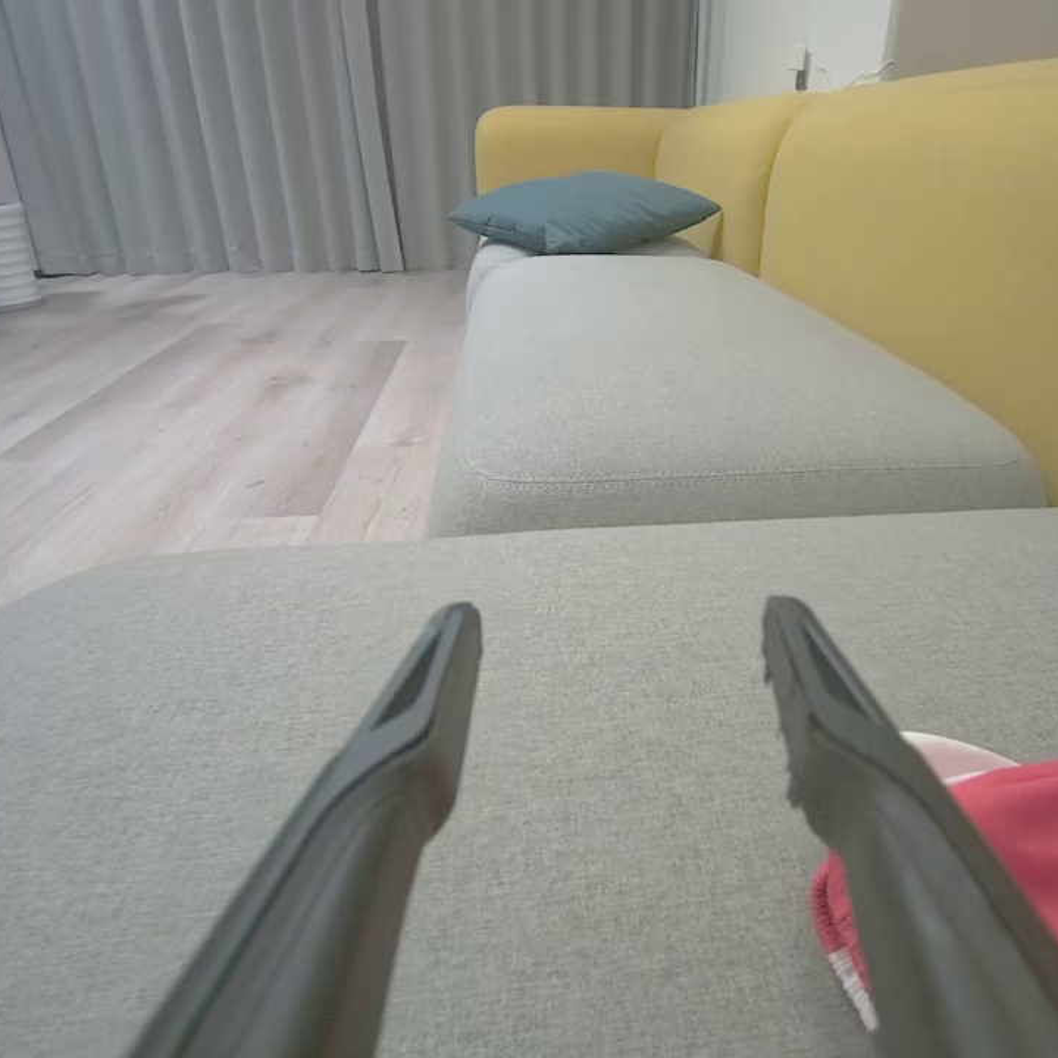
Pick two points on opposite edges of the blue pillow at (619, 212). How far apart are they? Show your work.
Physical span ~ 63.9 cm
Edges: (453, 212), (716, 212)
Span in pixels = 716 - 453 = 263 px
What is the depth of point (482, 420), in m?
0.675
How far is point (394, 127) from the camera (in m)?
3.197
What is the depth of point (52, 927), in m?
0.205
